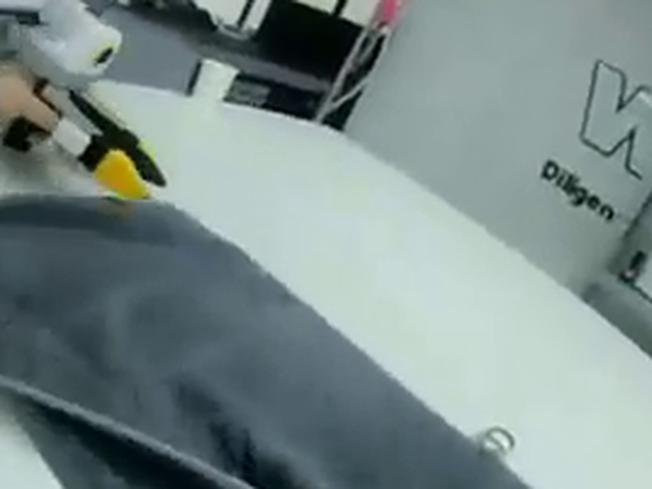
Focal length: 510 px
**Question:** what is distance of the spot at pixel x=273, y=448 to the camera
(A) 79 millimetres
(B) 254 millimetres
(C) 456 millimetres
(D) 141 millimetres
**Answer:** (B) 254 millimetres

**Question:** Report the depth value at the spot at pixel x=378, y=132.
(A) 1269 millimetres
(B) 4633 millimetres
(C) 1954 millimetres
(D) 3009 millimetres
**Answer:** (D) 3009 millimetres

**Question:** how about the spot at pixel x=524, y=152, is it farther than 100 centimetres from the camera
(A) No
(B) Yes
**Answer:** (B) Yes

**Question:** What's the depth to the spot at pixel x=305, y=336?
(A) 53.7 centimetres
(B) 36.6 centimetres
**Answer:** (B) 36.6 centimetres

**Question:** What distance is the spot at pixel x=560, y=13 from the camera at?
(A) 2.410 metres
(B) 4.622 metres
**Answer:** (A) 2.410 metres

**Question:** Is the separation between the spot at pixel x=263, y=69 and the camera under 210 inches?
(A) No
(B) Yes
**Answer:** (B) Yes

